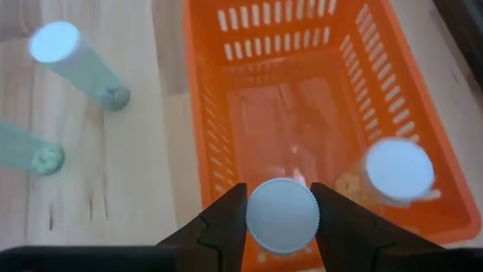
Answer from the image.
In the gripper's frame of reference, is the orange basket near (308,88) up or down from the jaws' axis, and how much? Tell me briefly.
A correction of 1.1 inches up.
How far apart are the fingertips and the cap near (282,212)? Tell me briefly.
The fingertips are 0.8 inches from the cap near (282,212).
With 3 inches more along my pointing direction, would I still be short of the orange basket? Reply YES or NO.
YES
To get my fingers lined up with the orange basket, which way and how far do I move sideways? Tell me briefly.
That's 1.1 inches to the right.
